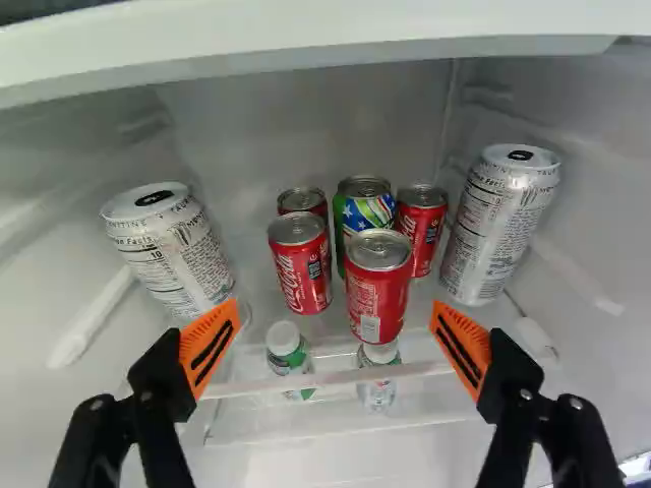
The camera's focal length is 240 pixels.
Which lies at the greater depth: the spot at column 483, row 239 or the red can located at column 419, row 229? The red can located at column 419, row 229.
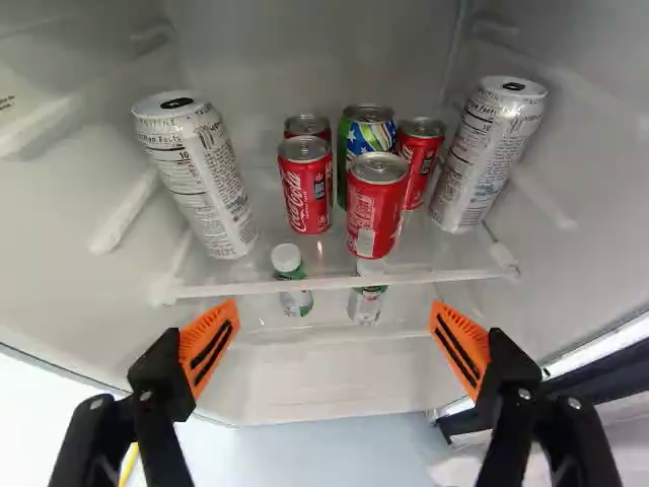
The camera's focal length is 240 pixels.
Which lies at the greater depth: the spot at column 283, row 107 or the green-and-blue can located at column 367, row 131? The spot at column 283, row 107.
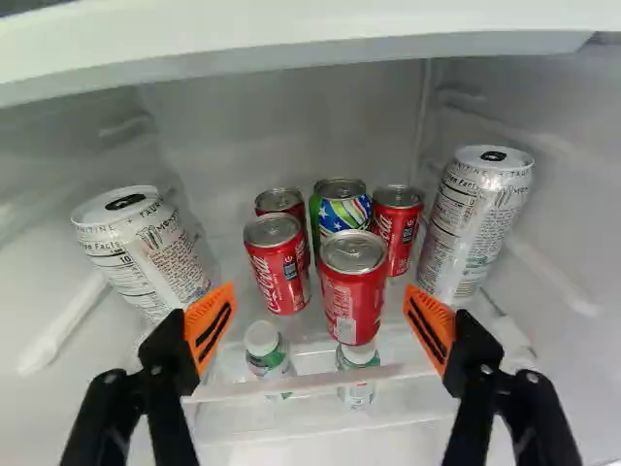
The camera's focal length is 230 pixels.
Which lies at the greater depth: the spot at column 528, row 356 or the foremost can located at column 354, row 295? The spot at column 528, row 356.
